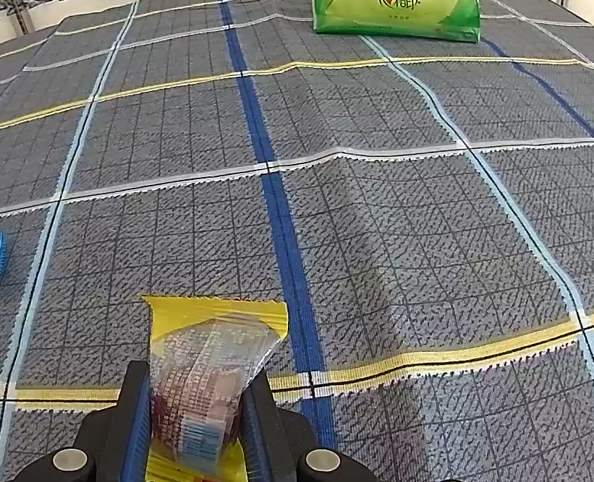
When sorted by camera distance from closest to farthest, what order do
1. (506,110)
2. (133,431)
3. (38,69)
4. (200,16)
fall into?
1. (133,431)
2. (506,110)
3. (38,69)
4. (200,16)

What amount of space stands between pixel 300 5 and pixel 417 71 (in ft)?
0.589

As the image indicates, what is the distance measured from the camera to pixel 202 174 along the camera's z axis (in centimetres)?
20.4

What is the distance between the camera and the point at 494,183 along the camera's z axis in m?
0.193

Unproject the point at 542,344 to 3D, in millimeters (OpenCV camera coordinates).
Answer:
(87, 33, 135)

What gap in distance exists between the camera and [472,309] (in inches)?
5.74

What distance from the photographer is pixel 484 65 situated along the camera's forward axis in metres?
0.286

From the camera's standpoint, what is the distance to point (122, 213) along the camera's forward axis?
0.187 meters

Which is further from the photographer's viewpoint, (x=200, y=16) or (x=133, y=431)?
(x=200, y=16)

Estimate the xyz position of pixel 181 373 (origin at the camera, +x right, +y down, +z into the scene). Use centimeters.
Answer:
(-2.8, 3.3, 10.4)

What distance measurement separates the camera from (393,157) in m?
0.207

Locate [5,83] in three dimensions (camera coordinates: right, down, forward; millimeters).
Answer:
(-266, -156, 335)

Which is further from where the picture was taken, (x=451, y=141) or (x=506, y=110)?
(x=506, y=110)

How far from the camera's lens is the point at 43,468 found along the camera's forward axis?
64 millimetres

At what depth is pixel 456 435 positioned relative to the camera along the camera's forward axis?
0.116m

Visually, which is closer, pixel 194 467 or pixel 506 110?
pixel 194 467

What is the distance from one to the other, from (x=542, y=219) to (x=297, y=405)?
0.440 feet

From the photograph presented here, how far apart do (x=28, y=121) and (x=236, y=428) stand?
0.273m

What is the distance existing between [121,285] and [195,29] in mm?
293

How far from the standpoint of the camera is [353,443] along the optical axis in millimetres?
116

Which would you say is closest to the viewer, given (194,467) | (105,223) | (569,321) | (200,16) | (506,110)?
(194,467)

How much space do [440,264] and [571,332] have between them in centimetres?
5.8
